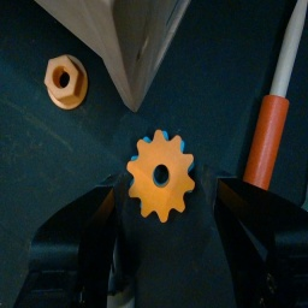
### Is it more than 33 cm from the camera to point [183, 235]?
no

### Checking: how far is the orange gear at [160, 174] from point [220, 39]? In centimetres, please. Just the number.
10.0

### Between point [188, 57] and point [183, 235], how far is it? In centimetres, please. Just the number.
11.1

